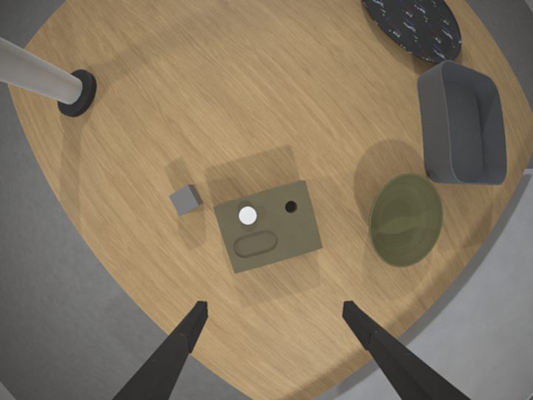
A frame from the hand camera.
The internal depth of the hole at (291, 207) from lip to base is 0.8 inches.
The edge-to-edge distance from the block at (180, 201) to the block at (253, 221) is 0.8 inches.
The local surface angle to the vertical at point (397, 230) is 90 deg.
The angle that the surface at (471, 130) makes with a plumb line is 90 deg.
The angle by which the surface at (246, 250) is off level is 0 deg.
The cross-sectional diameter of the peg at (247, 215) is 0.9 inches.
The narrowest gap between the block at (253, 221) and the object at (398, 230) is 2.8 inches.
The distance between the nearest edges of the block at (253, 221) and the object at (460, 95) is 9.1 inches.
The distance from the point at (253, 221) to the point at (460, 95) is 19.1 inches.
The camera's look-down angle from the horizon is 85 deg.
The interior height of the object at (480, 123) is 2.7 inches.
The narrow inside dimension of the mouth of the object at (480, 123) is 7.0 inches.
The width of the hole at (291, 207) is 0.7 inches.
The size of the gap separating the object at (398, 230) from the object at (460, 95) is 1.0 inches.
